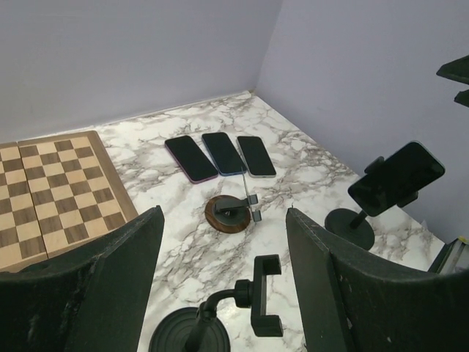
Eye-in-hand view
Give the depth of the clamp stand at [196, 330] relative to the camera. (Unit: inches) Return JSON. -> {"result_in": 13.3}
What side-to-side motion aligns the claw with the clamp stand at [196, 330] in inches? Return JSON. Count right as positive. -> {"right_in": -1.6}
